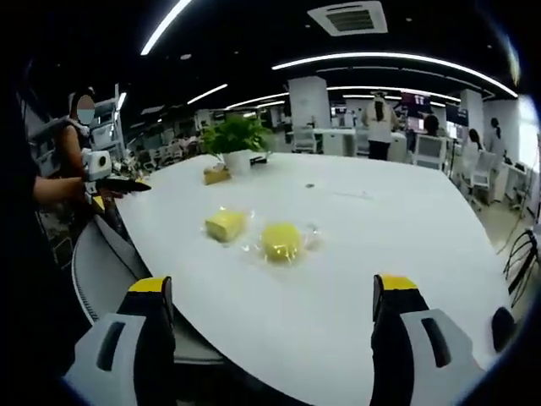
gripper aperture needed for the yellow silicone block at (281, 237)? Reply in plain English.
Answer:
Something like 0.073 metres.
I'd like the distance from the camera to the white pot. Reply in plain English.
Answer:
I'd say 0.900 metres.
Nearer to camera: the yellow silicone block at (281, 237), or the potted plant? Reply in plain English.
Answer:
Looks like the yellow silicone block.
